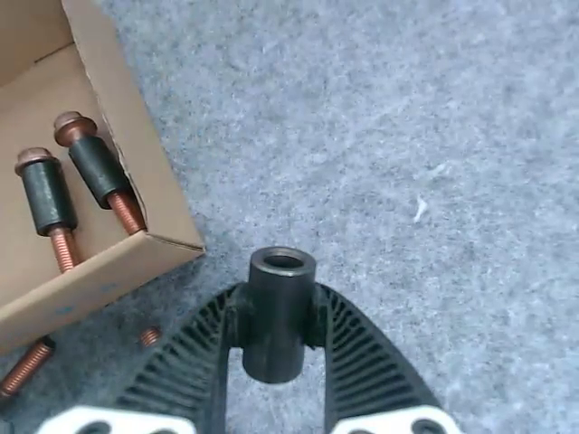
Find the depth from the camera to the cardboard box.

9.3 in

